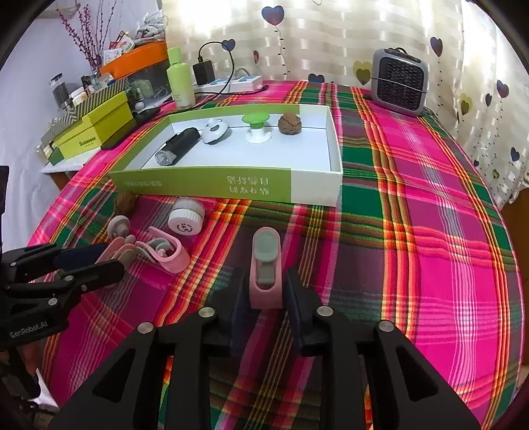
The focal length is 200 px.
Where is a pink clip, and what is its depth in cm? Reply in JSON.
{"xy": [267, 296], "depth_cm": 10.6}
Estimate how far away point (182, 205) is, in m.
0.145
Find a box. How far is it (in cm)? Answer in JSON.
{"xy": [254, 172], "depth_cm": 14.7}
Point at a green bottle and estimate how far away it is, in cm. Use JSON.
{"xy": [179, 72], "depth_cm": 31.4}
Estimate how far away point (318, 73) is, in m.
0.431
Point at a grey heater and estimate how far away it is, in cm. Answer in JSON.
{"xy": [399, 76], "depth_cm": 24.2}
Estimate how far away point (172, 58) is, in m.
0.289
